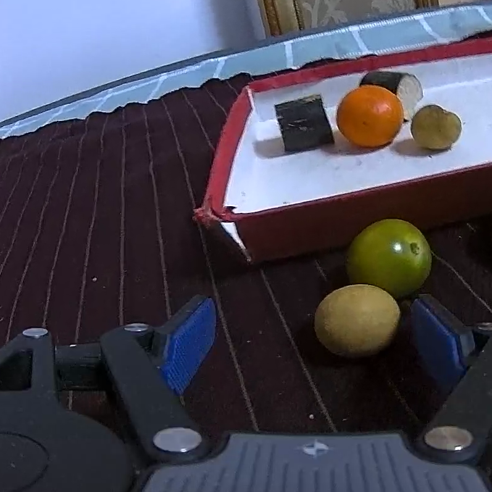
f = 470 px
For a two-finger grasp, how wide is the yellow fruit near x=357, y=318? 30 millimeters
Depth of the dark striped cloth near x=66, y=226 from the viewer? 300 millimeters
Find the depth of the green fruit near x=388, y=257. 174 millimeters
